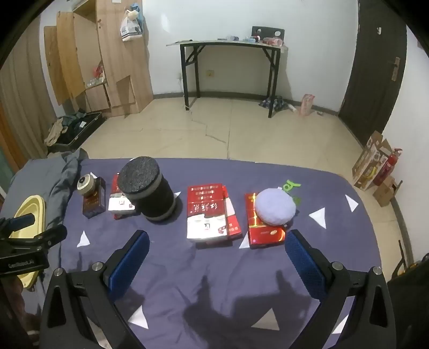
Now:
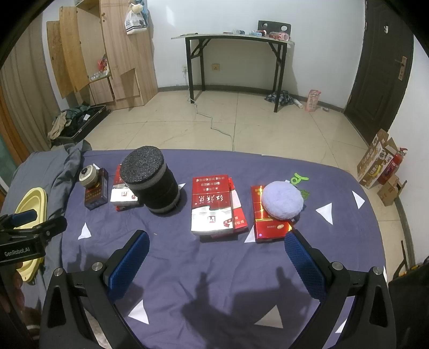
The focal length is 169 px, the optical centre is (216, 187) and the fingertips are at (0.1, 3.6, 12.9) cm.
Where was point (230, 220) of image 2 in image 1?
[225, 227]
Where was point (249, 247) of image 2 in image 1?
[243, 253]
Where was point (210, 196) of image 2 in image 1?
[205, 204]
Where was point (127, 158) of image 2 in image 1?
[123, 169]
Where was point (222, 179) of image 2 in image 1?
[216, 188]
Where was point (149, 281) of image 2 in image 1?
[147, 288]
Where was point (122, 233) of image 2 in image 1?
[120, 241]
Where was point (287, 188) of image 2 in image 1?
[279, 195]
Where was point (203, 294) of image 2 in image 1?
[204, 297]
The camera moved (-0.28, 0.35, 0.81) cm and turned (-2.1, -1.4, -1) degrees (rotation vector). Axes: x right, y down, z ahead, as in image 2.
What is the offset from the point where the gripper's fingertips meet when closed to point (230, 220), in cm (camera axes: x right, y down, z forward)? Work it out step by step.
In image 1: (225, 227)
Lens distortion: small
Without the rotation = (225, 227) rotated by (2.1, 1.4, 1) degrees = (228, 221)
Parallax in x = 228 − 230 = -2 px, too small to triangulate
Depth by eye ≈ 21.6 cm
Right of the camera = (x − centre x) × depth ÷ focal length = (230 − 216) × 21.6 ÷ 169 = 1.8 cm
Down from the camera = (y − centre y) × depth ÷ focal length = (220 − 187) × 21.6 ÷ 169 = 4.2 cm
From the fingertips = (right, down, depth) − fingertips = (1.8, 4.2, 21.6) − (0.1, 3.6, 12.9) = (1.7, 0.6, 8.7) cm
Would closing now pinch that exact spot? no
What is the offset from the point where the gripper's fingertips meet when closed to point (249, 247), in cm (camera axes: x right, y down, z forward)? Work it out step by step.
In image 1: (243, 253)
Lens distortion: small
Without the rotation = (243, 253) rotated by (2.1, 1.4, 1) degrees = (246, 247)
Parallax in x = 246 − 249 = -3 px, too small to triangulate
Depth by eye ≈ 23.4 cm
Right of the camera ≈ 4.9 cm
Down from the camera ≈ 8.8 cm
From the fingertips = (right, down, depth) − fingertips = (4.9, 8.8, 23.4) − (0.1, 3.6, 12.9) = (4.8, 5.2, 10.5) cm
Would closing now pinch that exact spot? no
